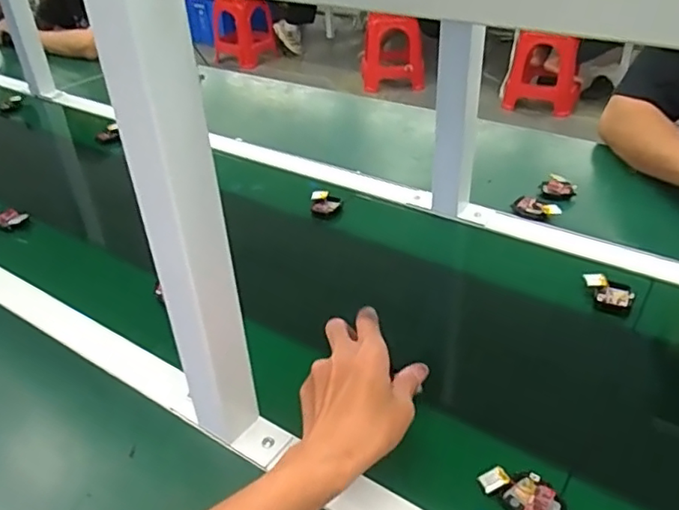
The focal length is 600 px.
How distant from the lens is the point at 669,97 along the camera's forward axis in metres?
0.932

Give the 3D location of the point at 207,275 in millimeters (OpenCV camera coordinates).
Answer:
(-94, 15, 425)

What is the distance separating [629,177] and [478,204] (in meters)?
0.243

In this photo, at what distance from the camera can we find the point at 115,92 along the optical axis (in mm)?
352

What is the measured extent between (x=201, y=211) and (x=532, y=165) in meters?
0.663

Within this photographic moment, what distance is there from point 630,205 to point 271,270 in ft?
1.640

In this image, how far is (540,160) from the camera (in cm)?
94.6

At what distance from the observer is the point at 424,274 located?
2.930 ft

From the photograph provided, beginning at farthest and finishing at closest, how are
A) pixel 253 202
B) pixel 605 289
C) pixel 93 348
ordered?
pixel 93 348, pixel 253 202, pixel 605 289

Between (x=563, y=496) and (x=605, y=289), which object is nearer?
(x=563, y=496)

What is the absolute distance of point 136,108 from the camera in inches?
13.77

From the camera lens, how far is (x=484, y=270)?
2.977 feet

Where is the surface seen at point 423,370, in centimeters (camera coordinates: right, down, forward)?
(7.2, 9.8, 50.9)

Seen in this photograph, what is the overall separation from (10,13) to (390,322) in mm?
981

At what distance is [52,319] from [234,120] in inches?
26.73

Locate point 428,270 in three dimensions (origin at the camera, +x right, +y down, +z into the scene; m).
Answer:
(0.133, 0.023, 0.892)

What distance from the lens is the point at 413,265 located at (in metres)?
0.884

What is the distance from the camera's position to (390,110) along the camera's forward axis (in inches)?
42.48

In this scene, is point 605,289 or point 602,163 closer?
point 605,289

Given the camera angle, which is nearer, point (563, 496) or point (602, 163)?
point (563, 496)

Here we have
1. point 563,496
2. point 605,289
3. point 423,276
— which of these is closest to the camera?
point 563,496

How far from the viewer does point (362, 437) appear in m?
0.410

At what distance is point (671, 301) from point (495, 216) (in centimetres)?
57.1
